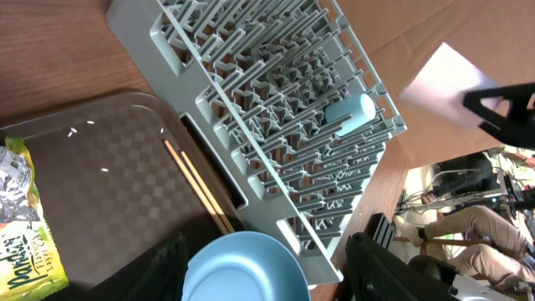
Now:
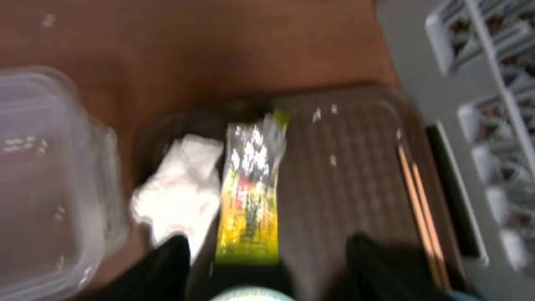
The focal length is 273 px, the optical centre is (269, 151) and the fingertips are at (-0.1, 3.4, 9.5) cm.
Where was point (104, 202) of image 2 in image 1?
out of view
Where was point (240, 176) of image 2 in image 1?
out of view
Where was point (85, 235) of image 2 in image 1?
out of view
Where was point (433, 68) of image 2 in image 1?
[169, 72]
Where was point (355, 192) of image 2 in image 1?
[136, 190]
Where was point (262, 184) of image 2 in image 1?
[21, 219]
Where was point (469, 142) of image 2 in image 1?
[209, 121]
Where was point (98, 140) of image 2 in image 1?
out of view
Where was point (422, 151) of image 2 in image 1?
[184, 138]
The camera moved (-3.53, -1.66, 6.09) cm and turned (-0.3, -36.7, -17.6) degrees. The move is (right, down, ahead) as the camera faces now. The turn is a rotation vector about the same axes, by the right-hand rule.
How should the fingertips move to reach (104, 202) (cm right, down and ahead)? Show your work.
Match in image 1: out of view, so can't triangulate
Depth by eye ≈ 19.9 cm
Right of the camera ≈ -12.2 cm
Down from the camera ≈ 3.8 cm
Offset = (right, down, depth) − fingertips = (-12.2, 3.8, 19.9) − (-0.1, 3.4, 9.5) = (-12.1, 0.4, 10.4) cm
Between the fingers? no
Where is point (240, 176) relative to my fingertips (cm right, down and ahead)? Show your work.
Match in image 1: out of view, so can't triangulate
Depth by eye ≈ 25.0 cm
Right of the camera = (x − centre x) × depth / focal length = (240 − 269) × 25.0 / 273 = -2.7 cm
Down from the camera = (y − centre y) × depth / focal length = (176 − 151) × 25.0 / 273 = 2.3 cm
Offset = (right, down, depth) − fingertips = (-2.7, 2.3, 25.0) − (-0.1, 3.4, 9.5) = (-2.6, -1.1, 15.5) cm
Between the fingers? no
